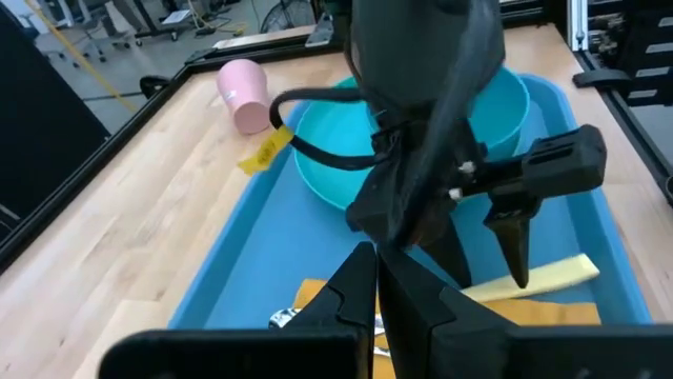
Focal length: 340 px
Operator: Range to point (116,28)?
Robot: 420.8 centimeters.
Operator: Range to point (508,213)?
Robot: 21.2 centimeters.
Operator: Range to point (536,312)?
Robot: 25.3 centimeters.
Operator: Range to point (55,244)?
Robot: 44.9 centimeters.
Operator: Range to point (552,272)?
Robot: 26.8 centimeters.
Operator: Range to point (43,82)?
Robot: 211.8 centimeters.
